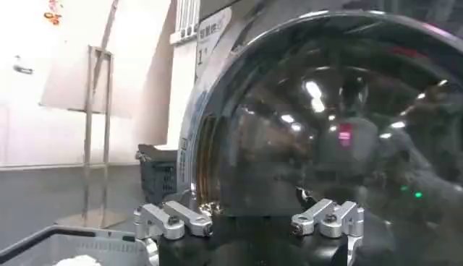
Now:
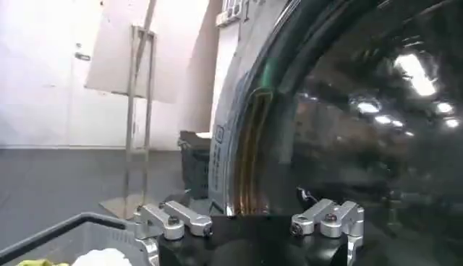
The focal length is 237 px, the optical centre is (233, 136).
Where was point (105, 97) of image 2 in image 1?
[53, 113]
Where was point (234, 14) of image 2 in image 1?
[187, 35]
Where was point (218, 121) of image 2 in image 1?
[182, 131]
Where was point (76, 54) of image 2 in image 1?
[14, 67]
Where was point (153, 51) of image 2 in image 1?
[110, 70]
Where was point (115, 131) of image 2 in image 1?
[66, 148]
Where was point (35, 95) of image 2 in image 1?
out of view
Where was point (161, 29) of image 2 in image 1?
[118, 49]
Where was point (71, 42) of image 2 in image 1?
[8, 54]
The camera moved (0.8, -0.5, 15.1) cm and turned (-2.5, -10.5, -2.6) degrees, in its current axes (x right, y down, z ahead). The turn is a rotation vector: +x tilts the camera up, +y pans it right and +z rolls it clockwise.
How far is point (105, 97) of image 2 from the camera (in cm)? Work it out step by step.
Same point in image 1: (53, 113)
Lens distortion: small
Without the rotation = (53, 113) rotated by (2.5, 10.5, 2.6) degrees = (114, 99)
Disparity in x = 114 - 105 = 9 px, too small to triangulate
Depth by eye ≈ 297.6 cm
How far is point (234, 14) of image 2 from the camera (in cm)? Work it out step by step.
Same point in image 1: (187, 35)
Lens distortion: small
Without the rotation = (187, 35) rotated by (2.5, 10.5, 2.6) degrees = (235, 23)
Disparity in y = 23 - 14 = 9 px, too small to triangulate
Depth by eye ≈ 172.8 cm
